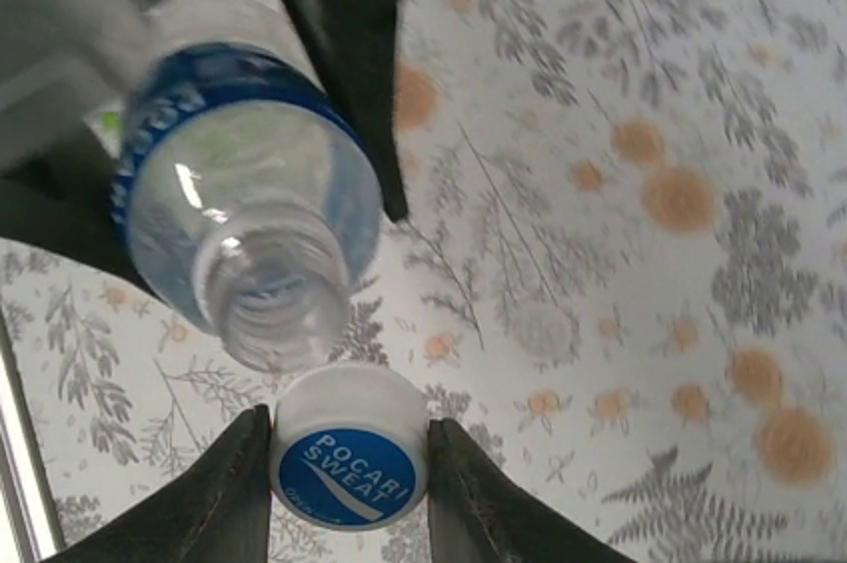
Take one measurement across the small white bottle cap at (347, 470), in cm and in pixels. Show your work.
Physical size ~ 3.1 cm
Opposite edges: (346, 530), (351, 364)
Apparent size = sqrt((351 - 346)**2 + (530 - 364)**2) = 166 px
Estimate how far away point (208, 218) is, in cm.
16.8
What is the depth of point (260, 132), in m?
0.169
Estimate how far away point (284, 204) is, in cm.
16.3
